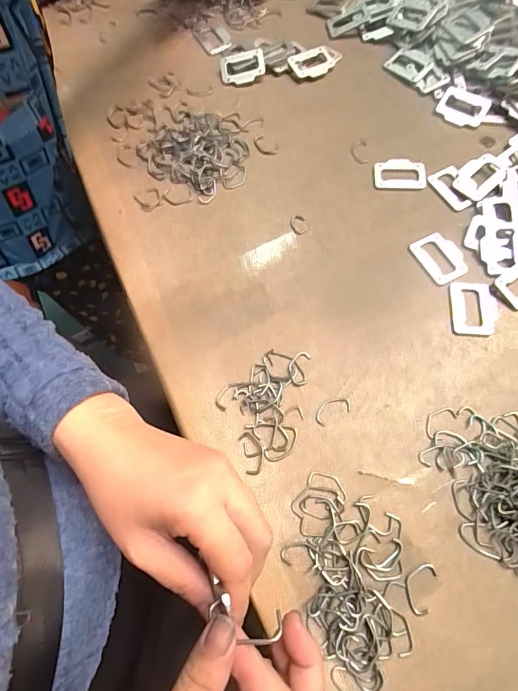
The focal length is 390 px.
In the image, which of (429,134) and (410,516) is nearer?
(410,516)

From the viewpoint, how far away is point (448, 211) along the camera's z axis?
397mm

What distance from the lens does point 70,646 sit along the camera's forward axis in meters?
0.238

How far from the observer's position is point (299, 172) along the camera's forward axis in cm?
42.4

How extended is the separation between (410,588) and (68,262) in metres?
0.567

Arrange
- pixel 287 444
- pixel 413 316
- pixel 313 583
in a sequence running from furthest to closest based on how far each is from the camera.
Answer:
1. pixel 413 316
2. pixel 287 444
3. pixel 313 583

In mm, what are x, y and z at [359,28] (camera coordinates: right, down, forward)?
(129, -402, 508)

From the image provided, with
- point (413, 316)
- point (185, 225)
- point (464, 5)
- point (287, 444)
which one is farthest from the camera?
point (464, 5)

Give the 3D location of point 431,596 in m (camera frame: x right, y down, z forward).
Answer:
(0.121, 0.176, 0.267)

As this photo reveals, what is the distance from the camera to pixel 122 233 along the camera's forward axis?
15.89 inches

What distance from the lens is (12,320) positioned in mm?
266

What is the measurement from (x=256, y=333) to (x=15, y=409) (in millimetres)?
190

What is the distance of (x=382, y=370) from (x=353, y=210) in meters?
0.175

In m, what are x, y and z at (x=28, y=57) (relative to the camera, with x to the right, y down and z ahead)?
(-0.219, -0.274, 0.387)

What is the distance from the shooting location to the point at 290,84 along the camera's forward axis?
0.484 m

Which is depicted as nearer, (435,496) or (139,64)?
(435,496)

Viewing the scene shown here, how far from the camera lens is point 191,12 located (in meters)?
0.542

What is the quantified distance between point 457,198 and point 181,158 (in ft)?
0.968

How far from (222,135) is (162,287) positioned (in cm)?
19.9

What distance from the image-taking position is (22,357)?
243mm

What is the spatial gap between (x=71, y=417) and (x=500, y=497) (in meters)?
0.301

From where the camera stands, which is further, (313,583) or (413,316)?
(413,316)

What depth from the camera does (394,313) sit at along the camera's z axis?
35.5 cm
